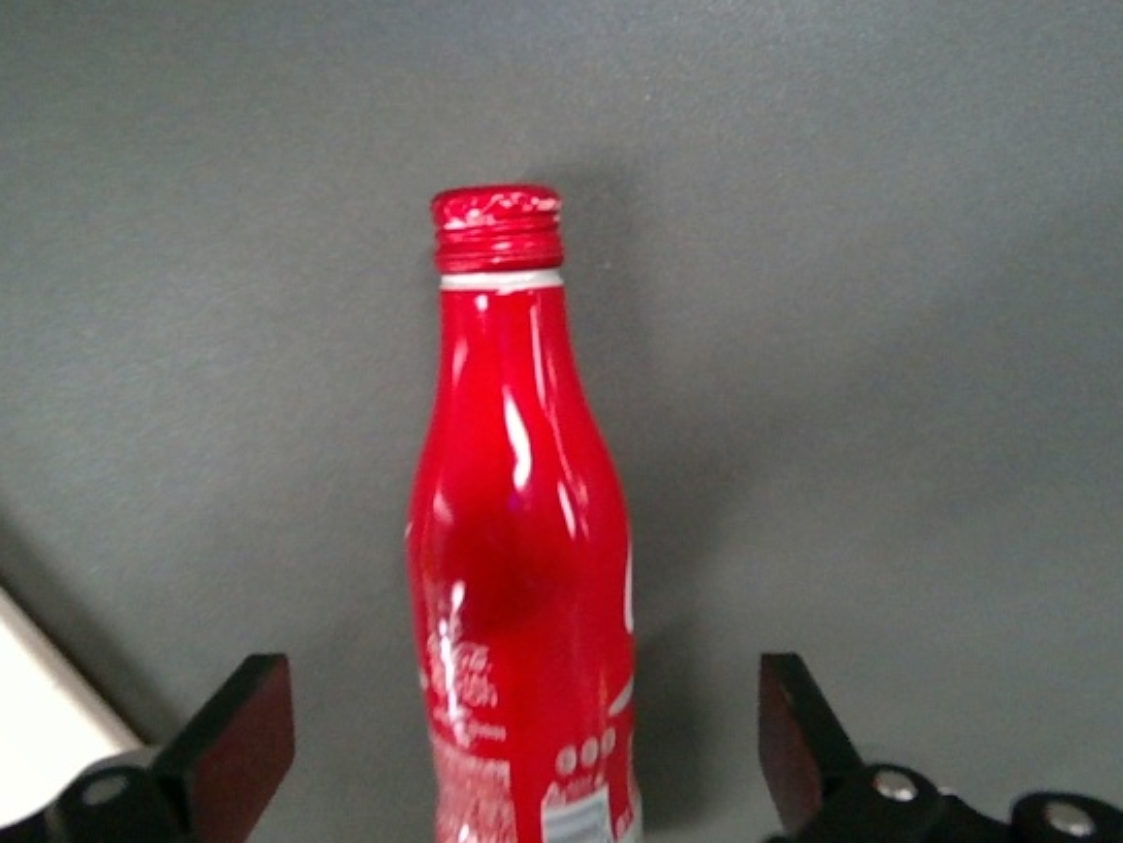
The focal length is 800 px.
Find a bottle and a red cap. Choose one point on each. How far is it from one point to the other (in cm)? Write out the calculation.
Bottle: at (519, 538), depth ≈ 16.1 cm
Red cap: at (496, 228), depth ≈ 15.7 cm
Gap across the image ≈ 6.2 cm
Depth gap = 16.1 − 15.7 = 0.4 cm
Total distance = √(gap across the image² + depth gap²) = √(6.2² + 0.4²) = 6.2 cm
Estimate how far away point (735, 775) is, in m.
0.224
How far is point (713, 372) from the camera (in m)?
0.204
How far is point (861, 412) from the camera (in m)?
0.205
